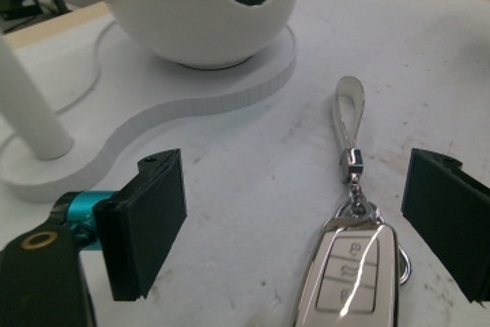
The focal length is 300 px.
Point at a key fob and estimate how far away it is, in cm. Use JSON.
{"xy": [349, 293], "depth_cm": 12.2}
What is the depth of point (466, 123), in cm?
22.2
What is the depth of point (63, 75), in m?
0.222
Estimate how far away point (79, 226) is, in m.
0.075
